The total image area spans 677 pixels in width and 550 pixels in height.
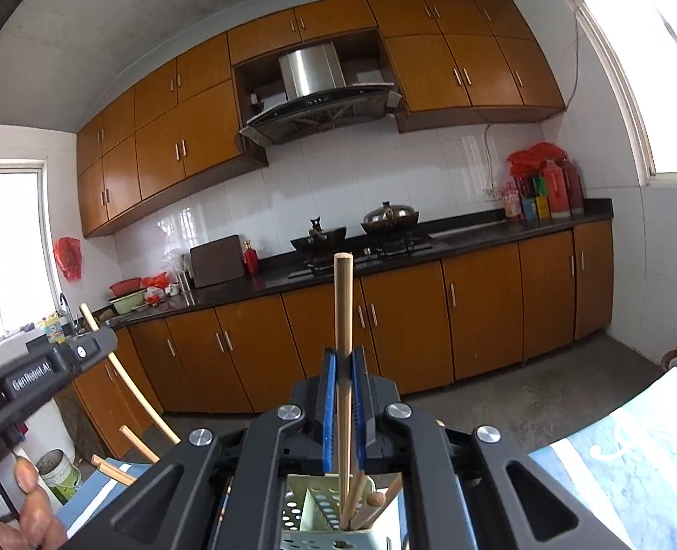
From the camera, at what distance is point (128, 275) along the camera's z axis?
2.106m

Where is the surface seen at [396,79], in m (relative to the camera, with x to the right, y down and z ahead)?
(0.316, -1.086, 1.303)

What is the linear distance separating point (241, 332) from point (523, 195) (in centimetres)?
190.8

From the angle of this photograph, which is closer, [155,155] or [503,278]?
[503,278]

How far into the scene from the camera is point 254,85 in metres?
1.645

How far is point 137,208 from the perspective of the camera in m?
1.652

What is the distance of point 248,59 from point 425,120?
1.148m

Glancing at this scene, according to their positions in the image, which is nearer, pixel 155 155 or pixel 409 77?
pixel 409 77

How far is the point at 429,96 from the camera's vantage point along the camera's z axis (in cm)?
129.4

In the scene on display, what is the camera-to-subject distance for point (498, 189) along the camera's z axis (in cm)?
168.7

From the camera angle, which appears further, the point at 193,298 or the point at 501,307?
the point at 193,298

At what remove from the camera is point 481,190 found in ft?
5.591

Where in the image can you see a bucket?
(61,474)

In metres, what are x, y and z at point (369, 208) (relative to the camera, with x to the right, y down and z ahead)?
(0.200, -0.427, 1.807)

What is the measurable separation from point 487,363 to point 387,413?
154.6 cm

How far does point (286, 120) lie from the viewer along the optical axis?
1.383m

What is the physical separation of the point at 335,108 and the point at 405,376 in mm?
1477

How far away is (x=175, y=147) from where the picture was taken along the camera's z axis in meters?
1.466
